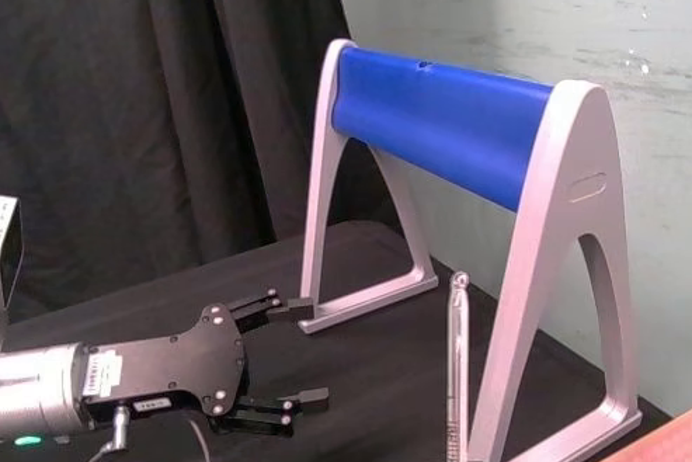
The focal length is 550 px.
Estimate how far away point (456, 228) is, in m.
1.17
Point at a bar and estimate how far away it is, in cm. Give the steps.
Location: (444, 125)
Opposite edges: (418, 167), (447, 66)
Size in the image = sqrt((447 - 418)^2 + (167 - 66)^2) = 105 px
Physical size: about 7.1 cm
Distance from the camera = focal length * physical size / size in the image = 550 * 7.1 / 105 = 37.2 cm
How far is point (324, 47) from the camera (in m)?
0.95
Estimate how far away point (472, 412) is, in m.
0.46
